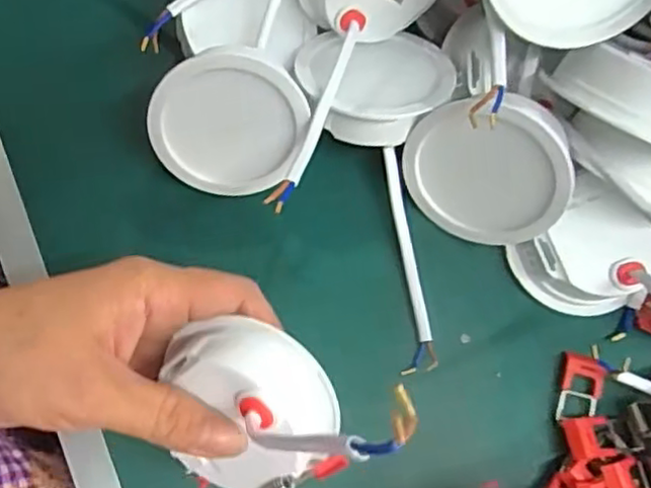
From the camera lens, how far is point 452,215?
1.110 feet

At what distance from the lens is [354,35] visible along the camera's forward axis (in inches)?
12.83

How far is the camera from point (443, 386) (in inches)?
12.92

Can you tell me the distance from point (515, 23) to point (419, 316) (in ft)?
0.427

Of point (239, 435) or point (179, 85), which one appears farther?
point (179, 85)

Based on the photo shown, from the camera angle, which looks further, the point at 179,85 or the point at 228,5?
the point at 228,5

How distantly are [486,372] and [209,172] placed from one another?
0.163 meters

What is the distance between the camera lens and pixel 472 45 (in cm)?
33.9

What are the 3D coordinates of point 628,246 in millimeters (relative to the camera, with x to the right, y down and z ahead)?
(133, 3, 336)

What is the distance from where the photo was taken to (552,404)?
0.335m

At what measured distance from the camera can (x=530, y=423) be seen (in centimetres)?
33.1

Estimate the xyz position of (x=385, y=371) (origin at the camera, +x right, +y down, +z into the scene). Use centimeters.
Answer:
(2.7, 6.2, 32.6)

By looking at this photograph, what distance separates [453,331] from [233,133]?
0.141 m

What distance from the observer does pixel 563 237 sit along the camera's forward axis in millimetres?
334

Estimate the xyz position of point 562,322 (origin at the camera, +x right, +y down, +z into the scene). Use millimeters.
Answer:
(110, 39, 347)

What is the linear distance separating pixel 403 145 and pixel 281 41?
7.6 cm

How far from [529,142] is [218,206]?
139mm

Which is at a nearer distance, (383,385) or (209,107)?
(209,107)

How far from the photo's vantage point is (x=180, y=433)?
0.221 metres

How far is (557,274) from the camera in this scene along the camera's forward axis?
33.1cm

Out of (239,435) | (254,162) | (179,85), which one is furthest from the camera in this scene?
(254,162)

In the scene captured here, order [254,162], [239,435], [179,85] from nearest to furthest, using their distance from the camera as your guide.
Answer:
[239,435], [179,85], [254,162]

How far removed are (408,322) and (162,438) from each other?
0.493 feet
